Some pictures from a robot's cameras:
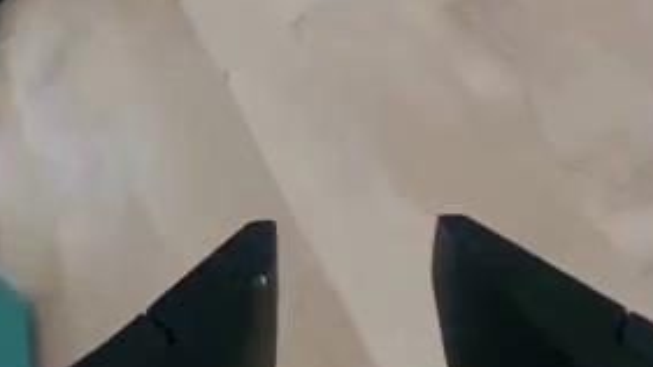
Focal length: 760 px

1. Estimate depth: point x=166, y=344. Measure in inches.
2.7
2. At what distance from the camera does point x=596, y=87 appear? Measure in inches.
11.1
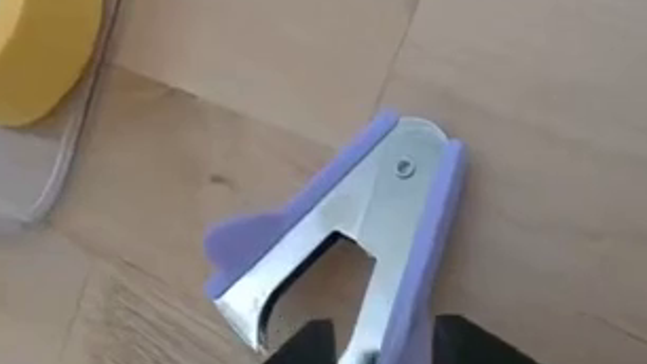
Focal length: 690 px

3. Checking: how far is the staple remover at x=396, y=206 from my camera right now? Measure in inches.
5.0
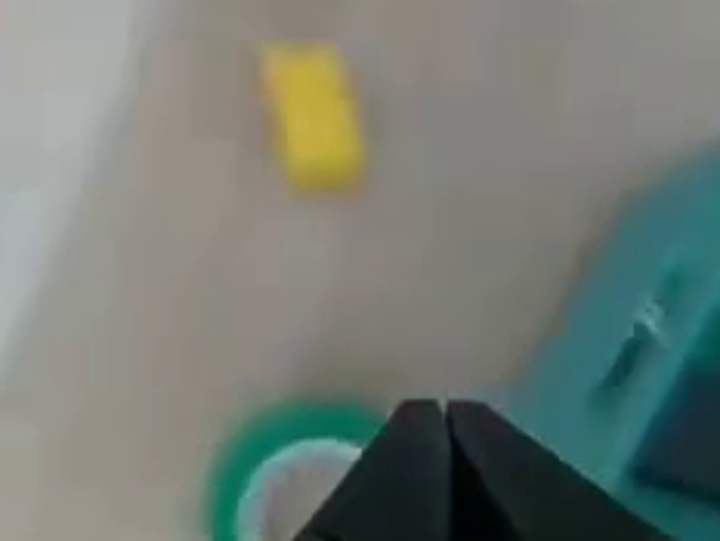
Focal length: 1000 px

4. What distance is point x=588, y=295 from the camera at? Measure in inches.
11.3
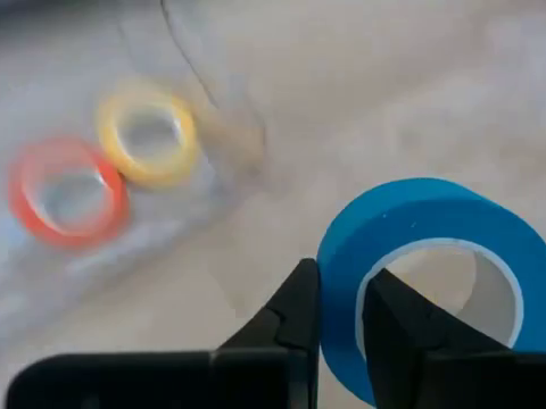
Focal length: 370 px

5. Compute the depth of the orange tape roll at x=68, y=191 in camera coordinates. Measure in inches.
9.1
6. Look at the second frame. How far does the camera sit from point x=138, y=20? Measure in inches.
7.0
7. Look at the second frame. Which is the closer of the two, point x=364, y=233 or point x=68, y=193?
point x=364, y=233
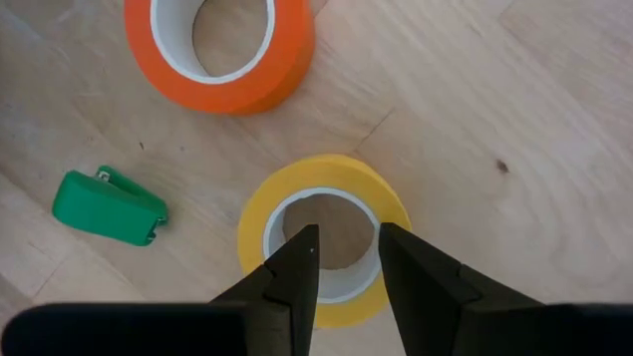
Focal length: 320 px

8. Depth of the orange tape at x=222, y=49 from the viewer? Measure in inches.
4.2
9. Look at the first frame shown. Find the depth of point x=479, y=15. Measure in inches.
12.9
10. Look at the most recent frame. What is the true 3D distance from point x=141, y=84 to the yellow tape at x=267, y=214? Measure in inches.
2.5
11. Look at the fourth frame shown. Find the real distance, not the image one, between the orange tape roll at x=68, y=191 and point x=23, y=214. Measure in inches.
1.2
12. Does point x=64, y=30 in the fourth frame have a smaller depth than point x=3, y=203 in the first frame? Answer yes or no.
Yes
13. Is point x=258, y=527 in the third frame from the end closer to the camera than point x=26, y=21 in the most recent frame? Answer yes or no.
No
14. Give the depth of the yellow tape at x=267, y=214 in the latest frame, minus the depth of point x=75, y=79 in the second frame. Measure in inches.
-3.1
